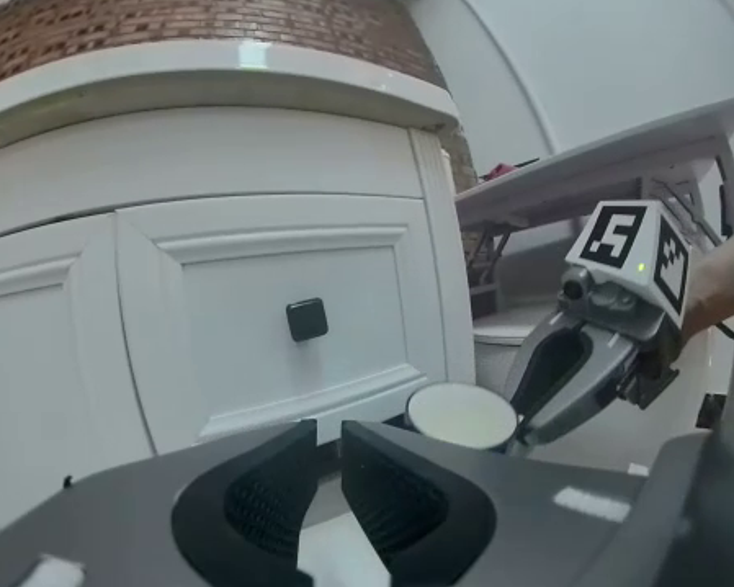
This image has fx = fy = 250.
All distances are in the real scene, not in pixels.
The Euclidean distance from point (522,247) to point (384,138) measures 33.9 inches.
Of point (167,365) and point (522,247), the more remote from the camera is point (522,247).
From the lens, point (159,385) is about 5.3 inches away.
